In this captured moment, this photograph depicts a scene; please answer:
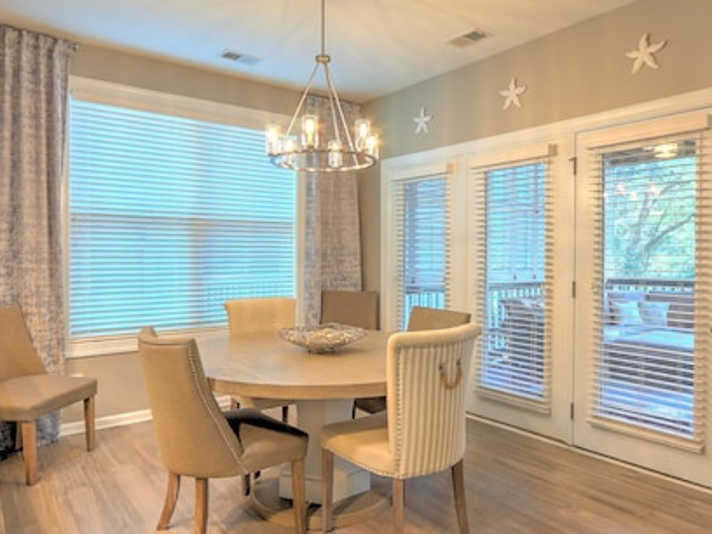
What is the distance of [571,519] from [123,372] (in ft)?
10.5

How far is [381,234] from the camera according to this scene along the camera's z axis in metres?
5.04

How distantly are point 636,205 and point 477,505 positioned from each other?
190 cm

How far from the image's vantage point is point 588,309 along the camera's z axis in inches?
131

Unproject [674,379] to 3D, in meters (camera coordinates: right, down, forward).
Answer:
(1.77, 0.62, 2.92)

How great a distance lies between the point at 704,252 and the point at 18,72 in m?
4.28

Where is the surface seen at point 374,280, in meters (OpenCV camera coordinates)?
(0.18, 0.12, 5.15)

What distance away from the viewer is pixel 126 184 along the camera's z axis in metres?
4.19

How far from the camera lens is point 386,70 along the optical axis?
4.35m

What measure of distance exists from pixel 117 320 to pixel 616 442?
3.52 metres

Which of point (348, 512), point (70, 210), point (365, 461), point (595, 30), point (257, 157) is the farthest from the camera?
point (257, 157)

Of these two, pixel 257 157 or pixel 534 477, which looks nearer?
pixel 534 477

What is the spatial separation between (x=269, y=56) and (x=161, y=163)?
1.16 m

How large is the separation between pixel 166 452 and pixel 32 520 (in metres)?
0.92

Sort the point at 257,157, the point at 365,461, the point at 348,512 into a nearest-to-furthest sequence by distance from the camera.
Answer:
1. the point at 365,461
2. the point at 348,512
3. the point at 257,157

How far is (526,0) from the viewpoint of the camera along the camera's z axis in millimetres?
3089

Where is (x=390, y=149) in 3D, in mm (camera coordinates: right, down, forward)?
(318, -1071, 4941)

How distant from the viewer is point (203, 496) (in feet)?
7.64

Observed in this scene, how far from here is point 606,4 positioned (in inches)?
122

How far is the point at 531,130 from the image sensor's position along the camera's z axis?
3666mm

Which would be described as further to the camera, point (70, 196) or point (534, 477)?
point (70, 196)

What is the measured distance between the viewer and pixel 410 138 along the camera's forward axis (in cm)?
470

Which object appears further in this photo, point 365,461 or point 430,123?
point 430,123
